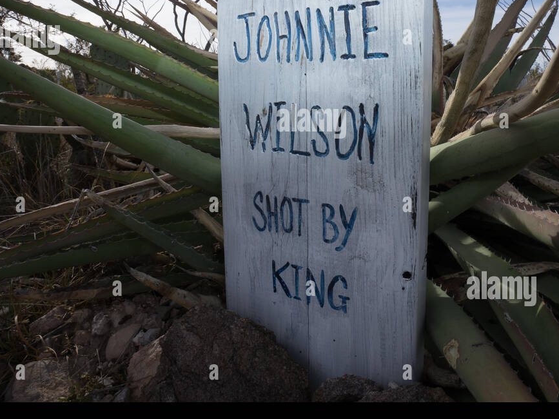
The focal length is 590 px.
The direct distance between the green agave leaf at <101, 40> and the white wooden grave marker at <289, 146> works out to 51.6 centimetres.
Of the green agave leaf at <101, 40> and the rock at <218, 357>, the more remote from the camera is the green agave leaf.
